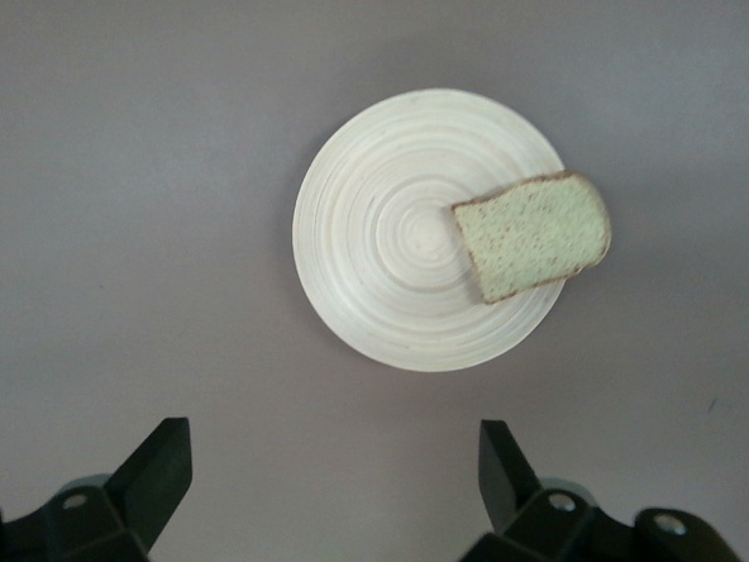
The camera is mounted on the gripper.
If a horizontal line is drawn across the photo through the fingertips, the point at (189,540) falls below it.
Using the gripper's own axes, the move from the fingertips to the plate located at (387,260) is 3.4 cm to the right, 3.2 cm up and 39.8 cm forward.
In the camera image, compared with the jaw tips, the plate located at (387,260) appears higher.
